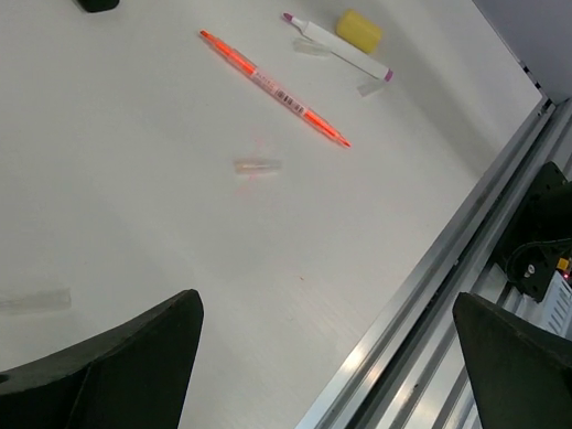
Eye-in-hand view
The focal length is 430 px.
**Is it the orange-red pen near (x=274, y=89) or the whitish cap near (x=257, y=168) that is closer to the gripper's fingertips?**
the whitish cap

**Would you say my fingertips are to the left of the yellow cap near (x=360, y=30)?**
yes

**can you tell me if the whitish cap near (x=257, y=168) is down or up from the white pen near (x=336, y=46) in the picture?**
down

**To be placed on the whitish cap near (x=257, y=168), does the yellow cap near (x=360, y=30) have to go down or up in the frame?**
down

